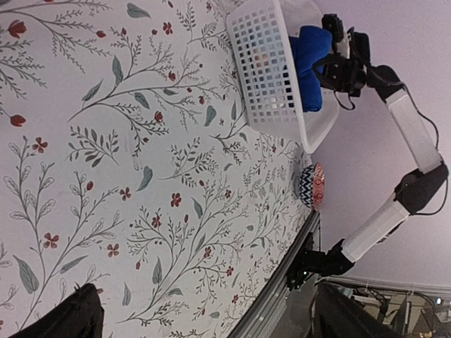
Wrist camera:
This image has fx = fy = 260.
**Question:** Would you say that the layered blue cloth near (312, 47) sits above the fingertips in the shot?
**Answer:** Yes

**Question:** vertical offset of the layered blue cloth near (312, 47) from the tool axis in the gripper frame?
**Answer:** 11.1 centimeters up

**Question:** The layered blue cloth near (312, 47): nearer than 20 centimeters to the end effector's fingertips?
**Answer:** No

